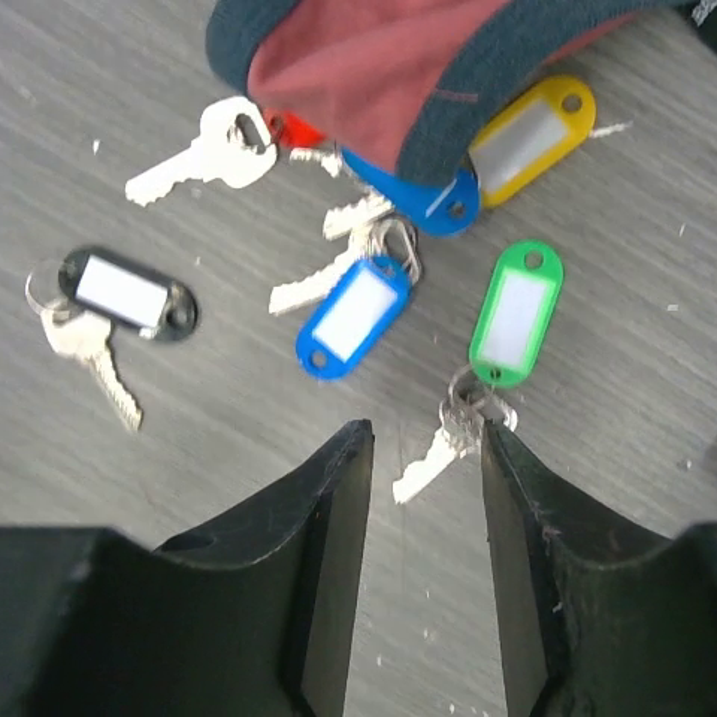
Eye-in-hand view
Query: how far ahead of the gripper tips is the yellow tag at 550,120 along its axis
[metres] Round it. Digits only.
Result: 0.09
Query: How much more must the gripper move forward for its fingers to be level with the blue tag at 368,299? [metres] Round it. Digits only.
Result: 0.06
Query: Does the direction the gripper faces take it within 0.01 m of the green tag at 529,272? Yes or no?
Result: no
Query: How far ahead of the fingertips, in the direction they point, is the green tag at 529,272? [metres] Round it. Digits only.
Result: 0.06
Query: Robot self-check: advance 0.03 m in gripper direction; still short of the bare silver key at 78,339? Yes or no?
Result: yes
Query: hmm, the bare silver key at 78,339... left of my hand or right?
Result: left
